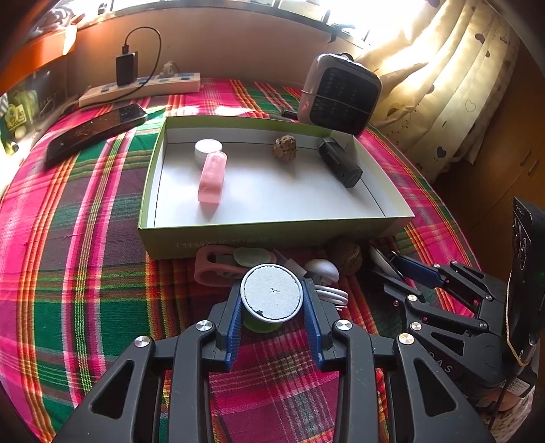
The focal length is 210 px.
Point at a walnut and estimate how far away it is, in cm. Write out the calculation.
Pixel: (285, 147)
Edges: (272, 150), (297, 147)
Apparent size = √((297 - 272)² + (150 - 147)²) = 25 px
Real size ≈ 2.6 cm
Depth = focal length × real size / apparent size = 210 × 2.6 / 25 = 21.8 cm
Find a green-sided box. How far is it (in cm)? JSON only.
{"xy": [273, 235], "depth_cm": 13.7}
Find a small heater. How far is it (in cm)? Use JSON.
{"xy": [341, 95], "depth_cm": 24.5}
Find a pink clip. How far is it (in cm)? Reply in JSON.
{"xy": [213, 177], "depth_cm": 15.2}
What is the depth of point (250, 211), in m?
0.172
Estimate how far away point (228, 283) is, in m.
0.124
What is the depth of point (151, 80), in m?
0.270
